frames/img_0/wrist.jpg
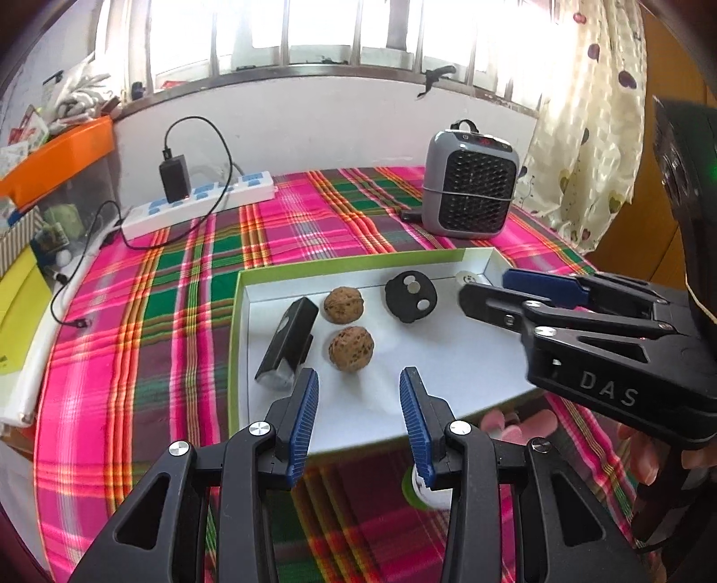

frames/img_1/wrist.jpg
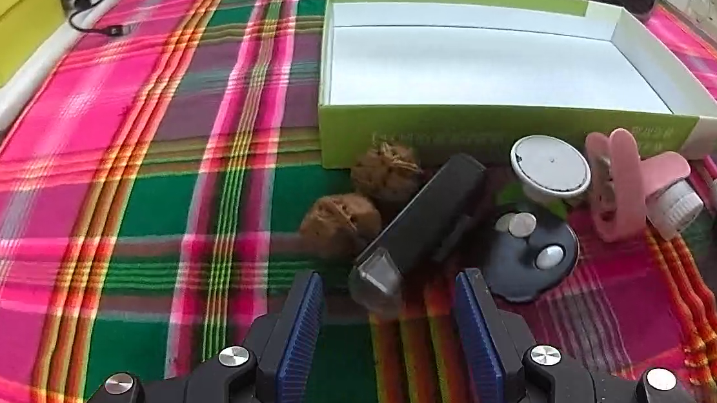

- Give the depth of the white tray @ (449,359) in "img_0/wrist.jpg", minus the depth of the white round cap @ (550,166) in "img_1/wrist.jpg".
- 5.2 centimeters
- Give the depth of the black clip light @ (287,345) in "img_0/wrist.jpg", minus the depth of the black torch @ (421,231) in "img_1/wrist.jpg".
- 3.6 centimeters
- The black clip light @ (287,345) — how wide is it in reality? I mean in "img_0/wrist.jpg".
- approximately 2.5 centimeters
